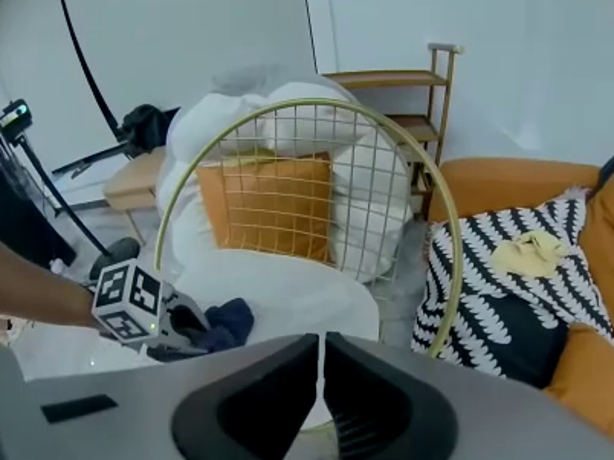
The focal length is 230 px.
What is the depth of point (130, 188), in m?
0.935
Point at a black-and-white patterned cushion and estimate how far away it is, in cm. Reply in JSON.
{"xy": [510, 278], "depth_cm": 45.4}
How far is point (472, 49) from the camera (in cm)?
80.6
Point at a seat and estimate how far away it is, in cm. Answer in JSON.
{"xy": [295, 309], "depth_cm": 40.0}
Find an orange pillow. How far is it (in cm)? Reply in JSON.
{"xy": [269, 207], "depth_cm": 66.9}
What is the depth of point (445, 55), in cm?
82.3
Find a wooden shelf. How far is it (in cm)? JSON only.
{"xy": [416, 127], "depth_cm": 95.5}
